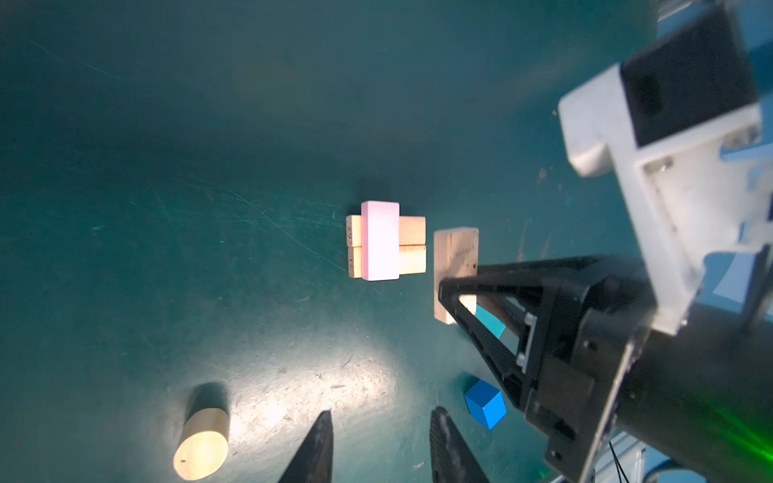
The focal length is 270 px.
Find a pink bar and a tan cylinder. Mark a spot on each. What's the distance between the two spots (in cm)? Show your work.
Pink bar: at (379, 212), depth: about 21.9 cm
Tan cylinder: at (202, 448), depth: about 17.4 cm
Difference in the image plane: about 18.8 cm
Depth difference = 21.9 - 17.4 = 4.5 cm
Straight-line distance = sqrt(difference in the image plane^2 + depth difference^2) = sqrt(18.8^2 + 4.5^2) = 19.3 cm
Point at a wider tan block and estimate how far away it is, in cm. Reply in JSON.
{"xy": [455, 242], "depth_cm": 16.5}
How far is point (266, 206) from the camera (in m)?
0.207
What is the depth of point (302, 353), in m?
0.229
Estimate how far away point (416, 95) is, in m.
0.258
